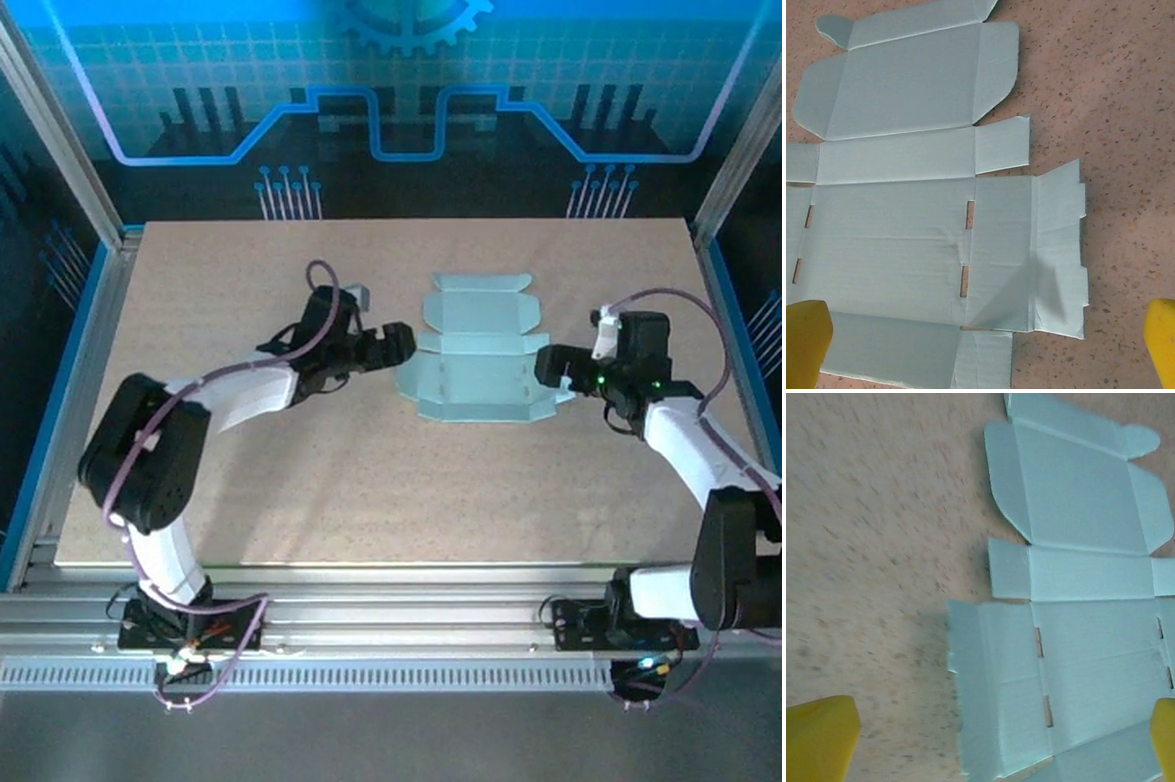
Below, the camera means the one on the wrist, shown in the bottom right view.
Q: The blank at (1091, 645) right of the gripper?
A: yes
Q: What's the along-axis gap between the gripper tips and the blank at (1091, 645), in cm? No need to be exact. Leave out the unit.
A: 14
